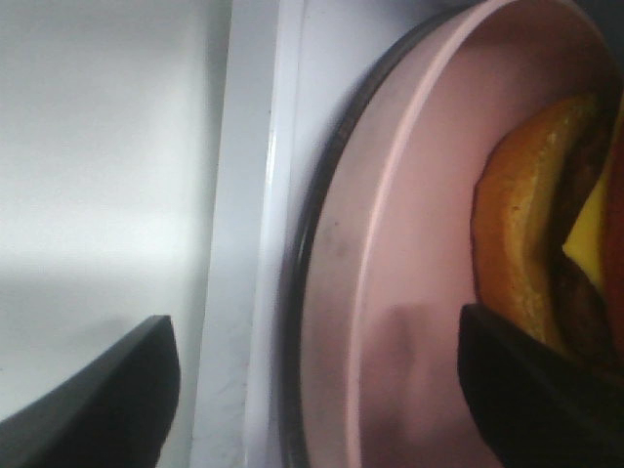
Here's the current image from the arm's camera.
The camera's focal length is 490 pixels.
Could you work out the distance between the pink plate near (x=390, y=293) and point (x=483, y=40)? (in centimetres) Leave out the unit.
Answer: 8.5
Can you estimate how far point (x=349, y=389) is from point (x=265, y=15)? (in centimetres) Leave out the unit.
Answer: 9.4
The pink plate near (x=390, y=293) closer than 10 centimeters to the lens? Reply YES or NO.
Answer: NO.
